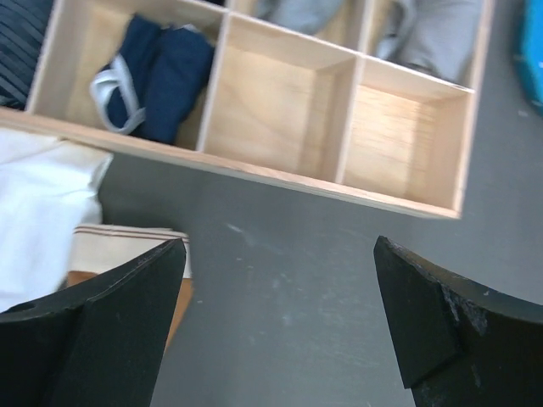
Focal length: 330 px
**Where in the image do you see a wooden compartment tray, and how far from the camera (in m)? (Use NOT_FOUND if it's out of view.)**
<339, 182>, 0.259 metres

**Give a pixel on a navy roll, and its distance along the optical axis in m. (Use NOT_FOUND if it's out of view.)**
<161, 76>, 0.237 metres

